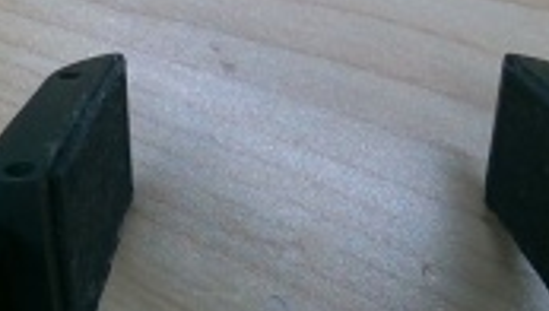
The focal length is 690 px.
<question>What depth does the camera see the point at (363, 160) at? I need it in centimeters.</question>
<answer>The point at (363, 160) has a depth from the camera of 11.5 centimeters.</answer>
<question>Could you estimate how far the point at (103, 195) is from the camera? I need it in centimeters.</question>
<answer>In this image, the depth of the point at (103, 195) is roughly 8.3 centimeters.</answer>
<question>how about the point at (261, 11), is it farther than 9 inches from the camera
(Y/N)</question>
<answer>N.</answer>
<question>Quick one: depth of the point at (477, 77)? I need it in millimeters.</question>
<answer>In camera coordinates, the point at (477, 77) has a depth of 121 millimeters.</answer>
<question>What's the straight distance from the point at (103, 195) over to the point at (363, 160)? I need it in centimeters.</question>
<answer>The straight-line distance between the point at (103, 195) and the point at (363, 160) is 4.7 centimeters.</answer>
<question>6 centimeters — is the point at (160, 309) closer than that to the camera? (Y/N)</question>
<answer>N.</answer>
